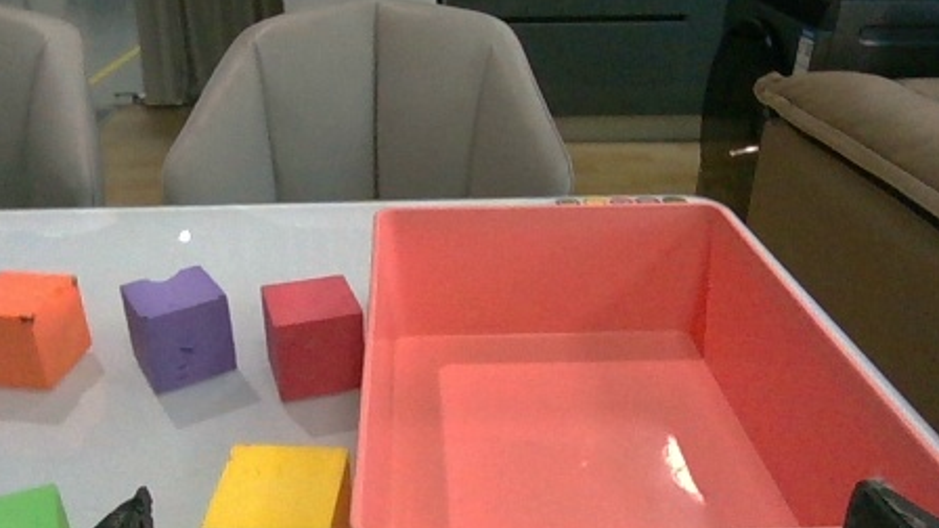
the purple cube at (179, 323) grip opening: 0.066 meters
